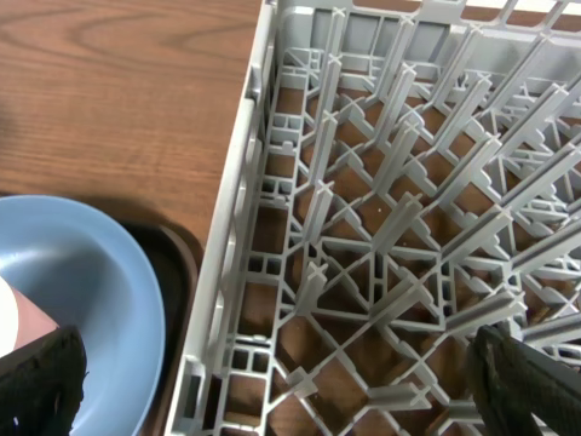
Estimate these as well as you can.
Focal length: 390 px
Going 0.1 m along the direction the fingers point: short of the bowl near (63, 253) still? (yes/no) Yes
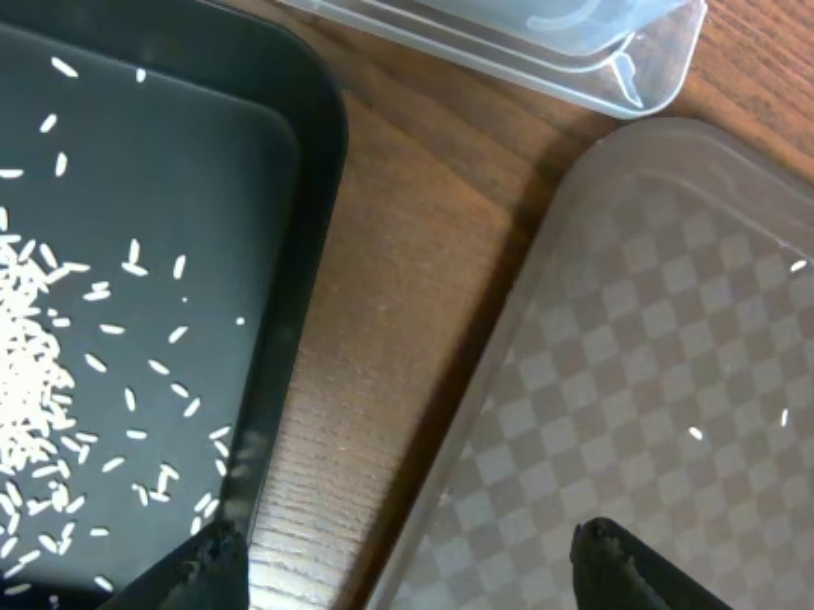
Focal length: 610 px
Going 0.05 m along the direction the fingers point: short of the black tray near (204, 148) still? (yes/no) Yes
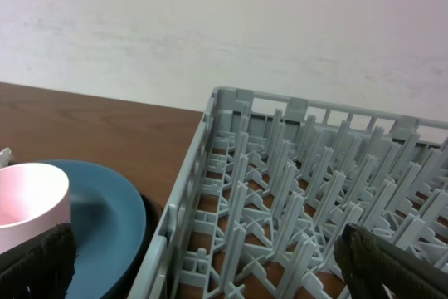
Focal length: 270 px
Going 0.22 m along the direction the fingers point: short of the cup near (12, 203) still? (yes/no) No
